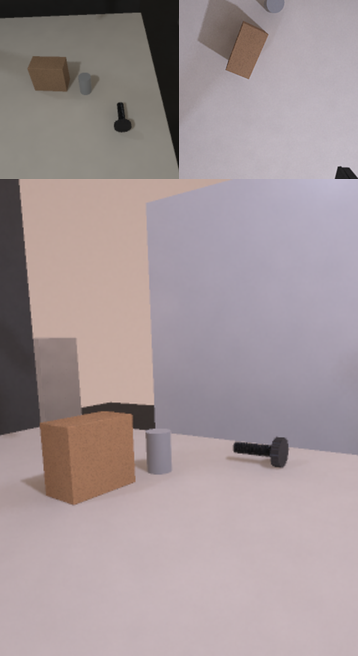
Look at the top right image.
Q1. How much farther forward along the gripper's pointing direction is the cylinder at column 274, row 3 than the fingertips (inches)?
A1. 11.8 in

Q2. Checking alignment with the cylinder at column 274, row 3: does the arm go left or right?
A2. right

